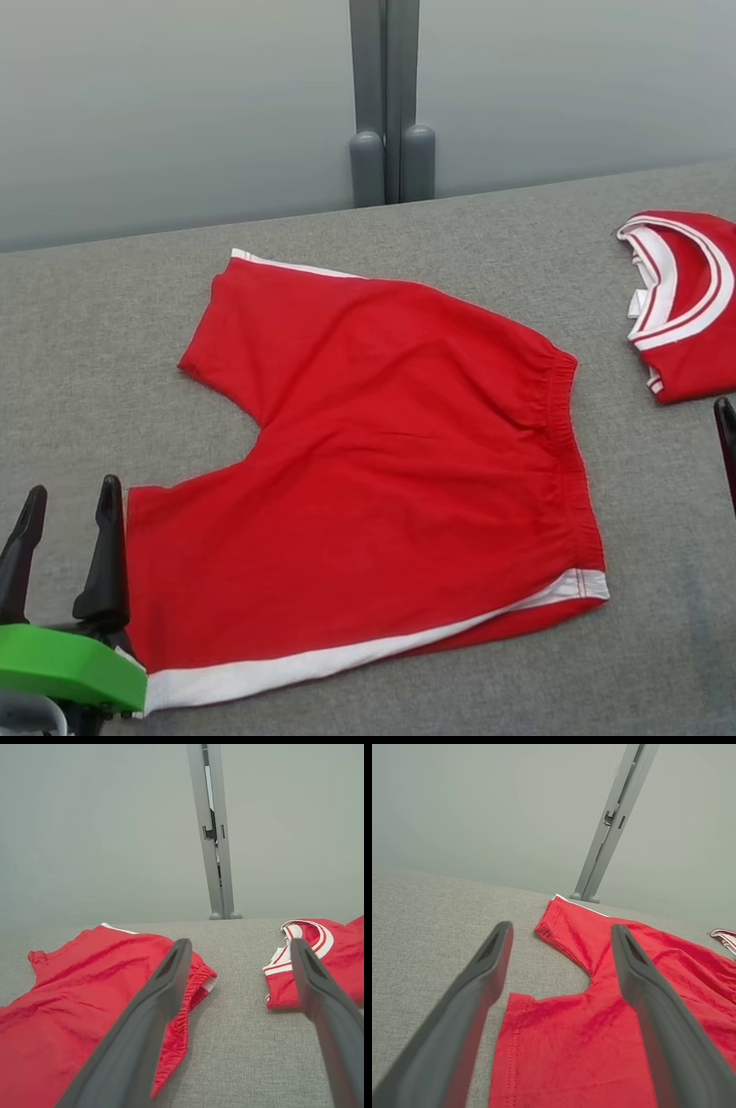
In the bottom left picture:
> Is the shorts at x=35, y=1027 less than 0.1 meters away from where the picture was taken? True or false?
False
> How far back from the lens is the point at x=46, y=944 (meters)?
0.487 meters
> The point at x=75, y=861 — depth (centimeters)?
80.3 centimeters
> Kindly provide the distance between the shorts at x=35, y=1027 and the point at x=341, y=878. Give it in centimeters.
70.3 centimeters
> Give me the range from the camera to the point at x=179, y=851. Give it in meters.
0.704 meters
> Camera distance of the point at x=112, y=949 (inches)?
15.5 inches
